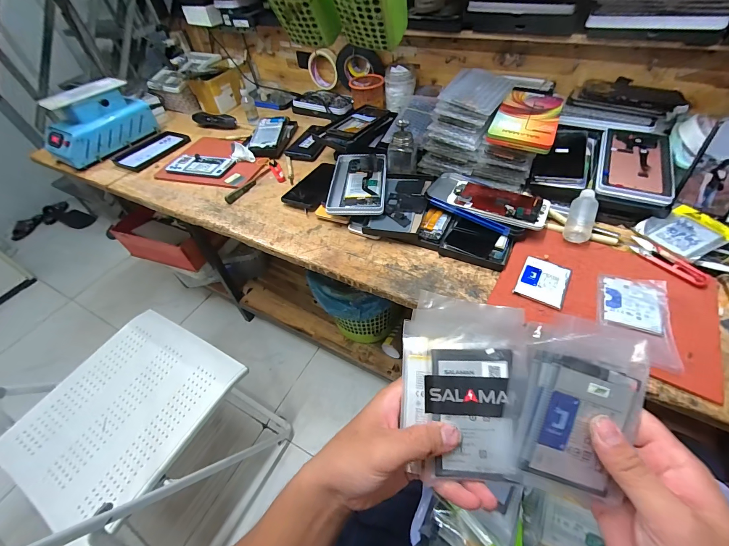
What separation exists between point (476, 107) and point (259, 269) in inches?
37.92

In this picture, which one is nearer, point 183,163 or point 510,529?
point 510,529

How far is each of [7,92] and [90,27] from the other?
44.8cm

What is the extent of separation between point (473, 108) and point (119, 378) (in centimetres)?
91.3

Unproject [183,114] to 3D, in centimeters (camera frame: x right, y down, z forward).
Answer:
(-53.5, -47.0, 94.8)

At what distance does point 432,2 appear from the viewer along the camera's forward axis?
627mm

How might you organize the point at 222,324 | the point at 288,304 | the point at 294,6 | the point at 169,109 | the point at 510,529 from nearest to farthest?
the point at 510,529, the point at 294,6, the point at 169,109, the point at 288,304, the point at 222,324

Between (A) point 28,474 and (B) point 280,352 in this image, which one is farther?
(B) point 280,352

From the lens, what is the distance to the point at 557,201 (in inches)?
21.76

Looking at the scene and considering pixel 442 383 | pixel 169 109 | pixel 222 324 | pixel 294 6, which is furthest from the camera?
pixel 222 324

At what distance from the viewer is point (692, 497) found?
0.195m

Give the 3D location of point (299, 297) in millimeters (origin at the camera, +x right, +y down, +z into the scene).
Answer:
(-232, 87, 1155)

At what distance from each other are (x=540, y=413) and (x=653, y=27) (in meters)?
0.625

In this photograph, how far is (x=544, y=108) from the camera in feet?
1.839

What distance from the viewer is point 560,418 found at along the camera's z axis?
0.751ft

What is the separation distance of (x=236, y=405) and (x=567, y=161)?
1.144 m

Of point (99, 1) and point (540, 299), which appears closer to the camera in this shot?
point (540, 299)

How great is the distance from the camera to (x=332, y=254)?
1.767 ft

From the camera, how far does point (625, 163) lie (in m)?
0.528

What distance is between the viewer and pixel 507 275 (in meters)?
0.473

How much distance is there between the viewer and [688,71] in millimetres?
548

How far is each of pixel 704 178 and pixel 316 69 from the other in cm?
83.8

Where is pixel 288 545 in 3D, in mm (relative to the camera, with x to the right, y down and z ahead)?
(-65, 232, 273)
